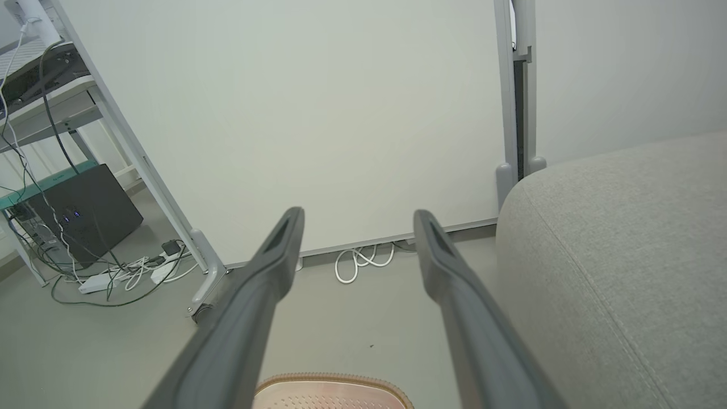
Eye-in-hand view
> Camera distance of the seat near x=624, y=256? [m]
0.253 m.
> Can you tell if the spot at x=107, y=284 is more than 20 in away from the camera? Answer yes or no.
Yes.
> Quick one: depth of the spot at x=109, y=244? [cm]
166.1 cm.
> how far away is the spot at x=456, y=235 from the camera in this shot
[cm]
89.9 cm.
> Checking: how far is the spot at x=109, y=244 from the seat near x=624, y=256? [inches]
90.0 in.
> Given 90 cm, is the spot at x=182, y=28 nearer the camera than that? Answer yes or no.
Yes.
